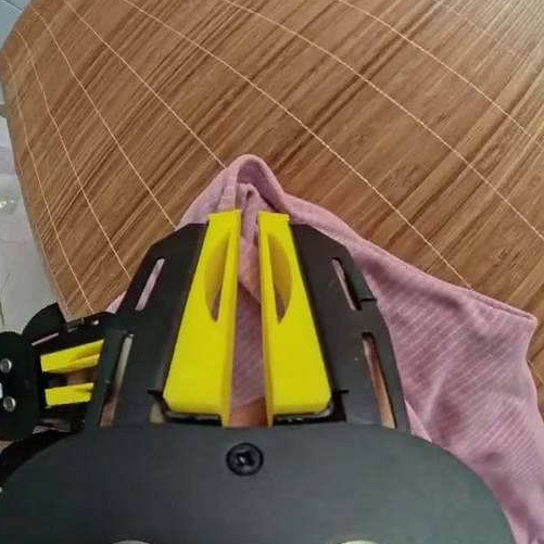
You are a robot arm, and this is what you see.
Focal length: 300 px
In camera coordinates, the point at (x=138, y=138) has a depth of 285 millimeters.
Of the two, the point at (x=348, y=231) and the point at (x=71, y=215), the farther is the point at (x=71, y=215).
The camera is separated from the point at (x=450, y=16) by 179 millimeters.
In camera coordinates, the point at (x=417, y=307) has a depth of 176 millimeters.
